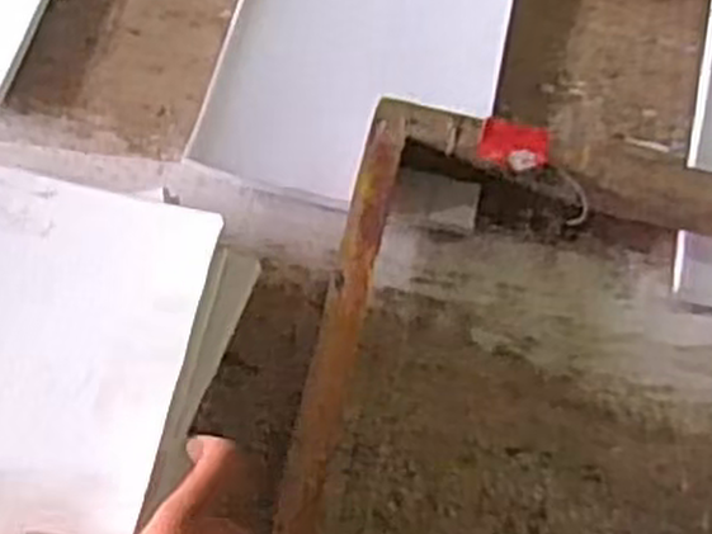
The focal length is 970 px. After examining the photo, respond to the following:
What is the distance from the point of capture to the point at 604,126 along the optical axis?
0.811 m

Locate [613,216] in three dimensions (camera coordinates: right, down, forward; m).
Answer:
(0.176, -0.035, 0.754)

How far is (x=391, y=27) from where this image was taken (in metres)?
0.819

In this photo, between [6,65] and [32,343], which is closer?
[32,343]

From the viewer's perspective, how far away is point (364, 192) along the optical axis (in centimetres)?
70.8

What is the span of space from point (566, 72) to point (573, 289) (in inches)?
7.45

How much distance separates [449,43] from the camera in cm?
81.8

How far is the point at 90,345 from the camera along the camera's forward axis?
0.571m

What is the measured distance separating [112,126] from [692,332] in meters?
0.450

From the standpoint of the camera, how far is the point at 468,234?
0.749 meters

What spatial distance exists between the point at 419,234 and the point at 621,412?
0.184m

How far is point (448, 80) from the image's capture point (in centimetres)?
80.2

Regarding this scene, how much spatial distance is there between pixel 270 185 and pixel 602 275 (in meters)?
0.248

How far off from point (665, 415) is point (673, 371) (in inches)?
1.36

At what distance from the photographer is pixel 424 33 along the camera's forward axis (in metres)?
0.820

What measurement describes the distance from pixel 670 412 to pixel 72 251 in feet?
1.373

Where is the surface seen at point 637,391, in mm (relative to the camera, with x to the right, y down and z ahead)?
(186, 87, 721)

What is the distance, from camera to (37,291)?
0.578 metres

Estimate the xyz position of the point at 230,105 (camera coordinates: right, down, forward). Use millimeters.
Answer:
(-99, -125, 760)
